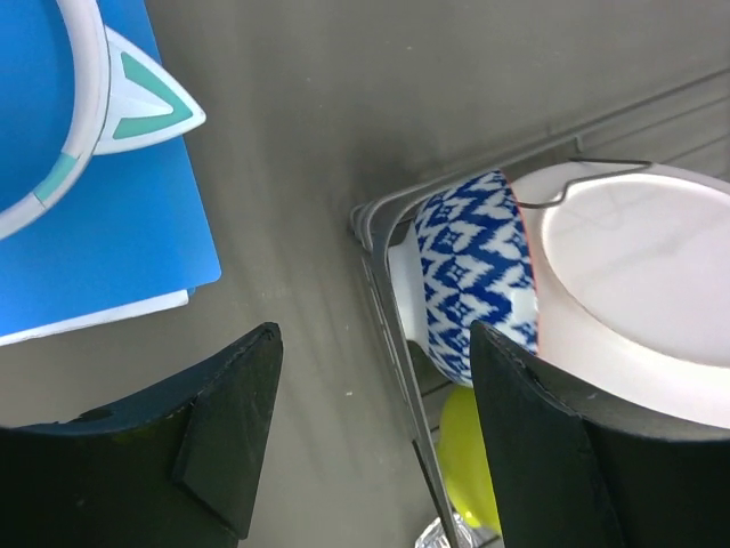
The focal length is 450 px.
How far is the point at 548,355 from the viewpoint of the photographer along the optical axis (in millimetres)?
198

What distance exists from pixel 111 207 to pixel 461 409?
0.722 feet

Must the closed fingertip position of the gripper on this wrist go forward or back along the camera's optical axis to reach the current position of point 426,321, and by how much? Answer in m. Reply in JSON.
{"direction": "forward", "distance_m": 0.055}

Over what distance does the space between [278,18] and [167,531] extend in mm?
244

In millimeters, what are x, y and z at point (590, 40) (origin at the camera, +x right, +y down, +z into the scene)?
(154, -165, 310)

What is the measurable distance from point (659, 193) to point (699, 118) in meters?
0.17

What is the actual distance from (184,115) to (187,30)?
0.05 metres

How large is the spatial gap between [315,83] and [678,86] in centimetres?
29.5

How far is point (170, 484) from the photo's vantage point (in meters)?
0.07

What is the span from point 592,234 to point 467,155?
10.1 cm

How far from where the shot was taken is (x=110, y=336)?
24.7cm

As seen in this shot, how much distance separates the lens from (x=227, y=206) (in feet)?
0.83

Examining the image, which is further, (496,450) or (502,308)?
(502,308)

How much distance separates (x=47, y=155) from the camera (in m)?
0.21

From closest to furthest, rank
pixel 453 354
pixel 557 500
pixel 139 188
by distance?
pixel 557 500 → pixel 453 354 → pixel 139 188

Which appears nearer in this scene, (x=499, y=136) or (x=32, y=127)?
(x=32, y=127)

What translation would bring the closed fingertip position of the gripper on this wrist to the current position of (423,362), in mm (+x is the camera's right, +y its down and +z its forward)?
(38, 45, 178)

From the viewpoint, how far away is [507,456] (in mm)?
106

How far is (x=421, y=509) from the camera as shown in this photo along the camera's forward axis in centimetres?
36.7

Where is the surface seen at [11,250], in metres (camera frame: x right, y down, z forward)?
(-0.174, -0.012, 0.214)

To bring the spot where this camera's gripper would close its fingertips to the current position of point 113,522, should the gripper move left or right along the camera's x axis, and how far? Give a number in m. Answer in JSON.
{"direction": "left", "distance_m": 0.037}

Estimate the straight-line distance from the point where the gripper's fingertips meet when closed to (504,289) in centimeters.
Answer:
6.1

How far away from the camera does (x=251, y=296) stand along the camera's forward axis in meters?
0.27

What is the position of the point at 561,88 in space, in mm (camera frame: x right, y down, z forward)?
(134, -131, 311)

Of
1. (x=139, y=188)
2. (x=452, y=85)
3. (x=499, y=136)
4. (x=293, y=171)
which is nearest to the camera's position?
(x=139, y=188)

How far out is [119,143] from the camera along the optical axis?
20.0 centimetres

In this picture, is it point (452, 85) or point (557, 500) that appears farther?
point (452, 85)
